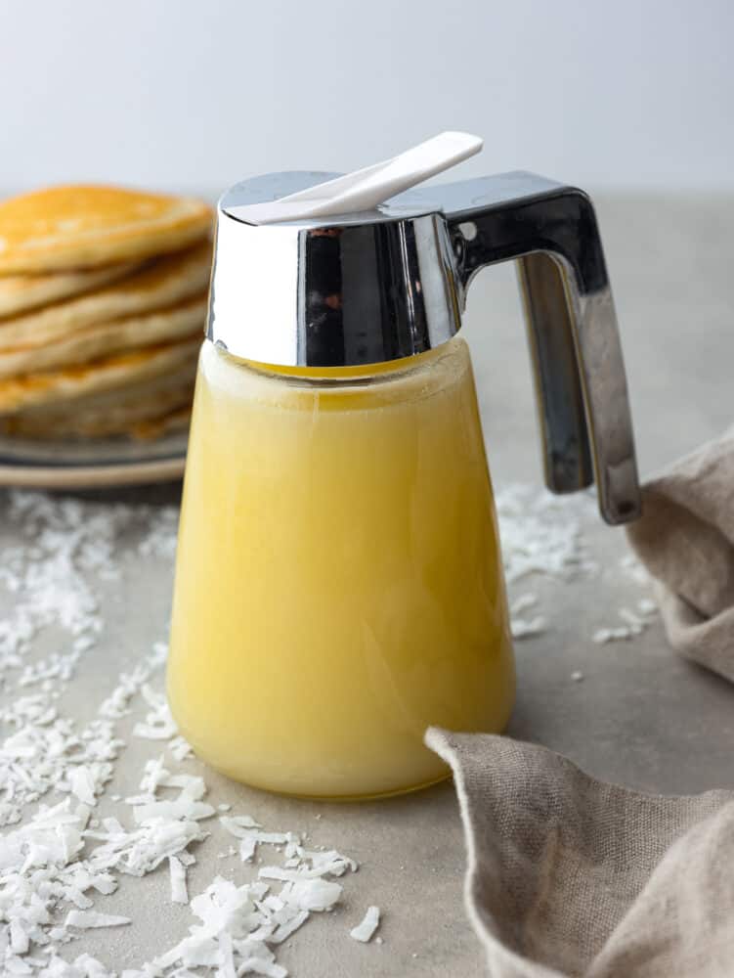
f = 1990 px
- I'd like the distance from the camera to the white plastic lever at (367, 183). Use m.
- 0.415 metres.
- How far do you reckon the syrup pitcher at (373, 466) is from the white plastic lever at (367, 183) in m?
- 0.059 metres.
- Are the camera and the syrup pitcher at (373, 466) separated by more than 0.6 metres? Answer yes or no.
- No.
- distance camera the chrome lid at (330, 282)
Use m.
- 0.406 metres.
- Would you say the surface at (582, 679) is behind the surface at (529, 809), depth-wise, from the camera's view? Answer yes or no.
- Yes.
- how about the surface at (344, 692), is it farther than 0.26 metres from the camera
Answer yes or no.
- Yes.
